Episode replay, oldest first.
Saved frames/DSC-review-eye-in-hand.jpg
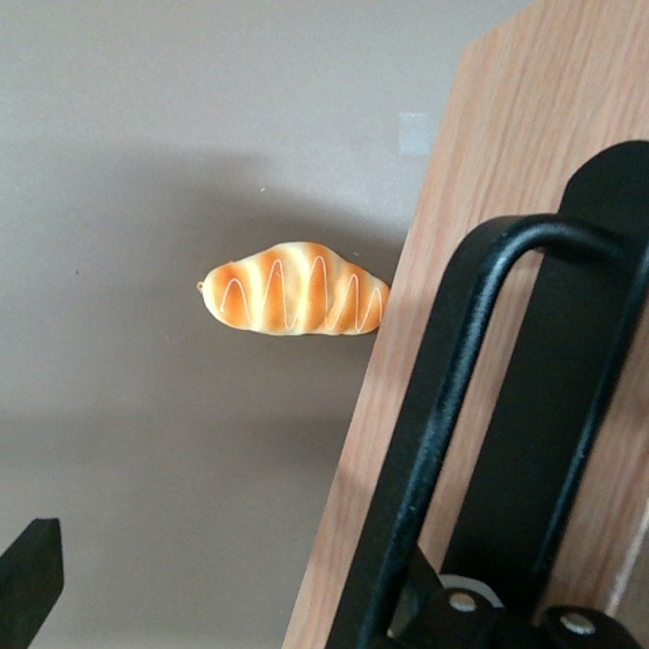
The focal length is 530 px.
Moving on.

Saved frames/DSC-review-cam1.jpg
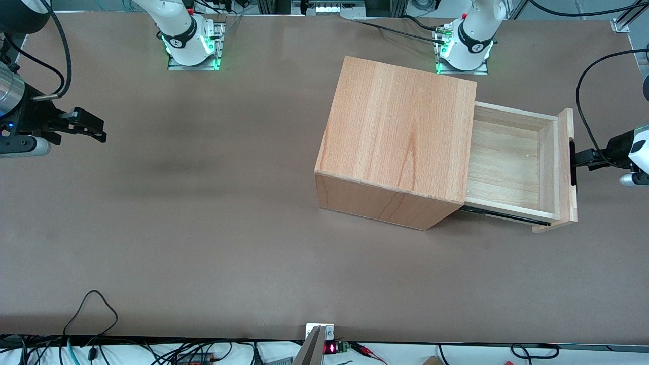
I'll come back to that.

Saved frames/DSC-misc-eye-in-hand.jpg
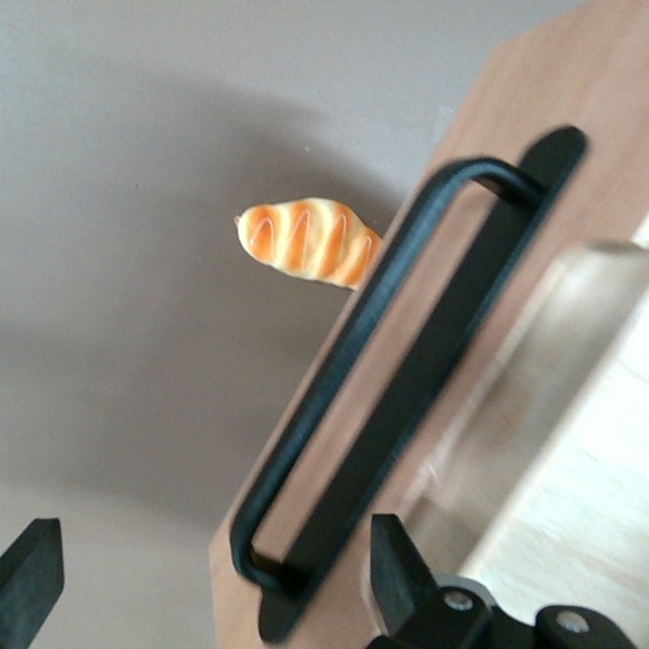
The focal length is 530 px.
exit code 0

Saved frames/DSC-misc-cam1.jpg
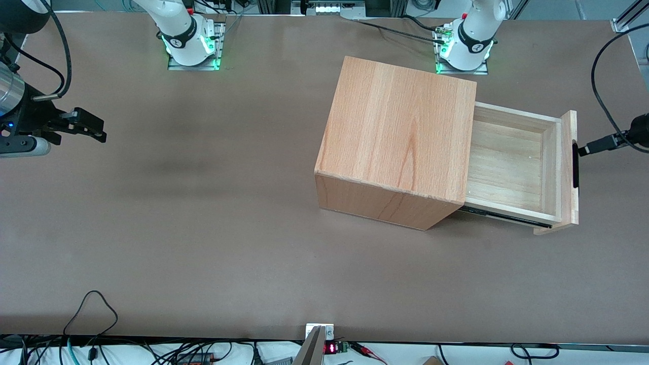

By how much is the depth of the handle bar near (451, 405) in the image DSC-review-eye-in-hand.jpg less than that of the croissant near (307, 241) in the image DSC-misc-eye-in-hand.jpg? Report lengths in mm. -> 280
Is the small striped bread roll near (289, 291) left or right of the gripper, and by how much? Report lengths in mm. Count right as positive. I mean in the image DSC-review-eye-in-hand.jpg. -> 36
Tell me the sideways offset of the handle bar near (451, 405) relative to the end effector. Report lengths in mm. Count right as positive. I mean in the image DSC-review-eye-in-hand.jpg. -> 50
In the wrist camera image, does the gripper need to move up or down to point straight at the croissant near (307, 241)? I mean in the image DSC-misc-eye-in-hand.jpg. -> up
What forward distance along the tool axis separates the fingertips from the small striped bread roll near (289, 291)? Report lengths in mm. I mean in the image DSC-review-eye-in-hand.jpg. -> 174
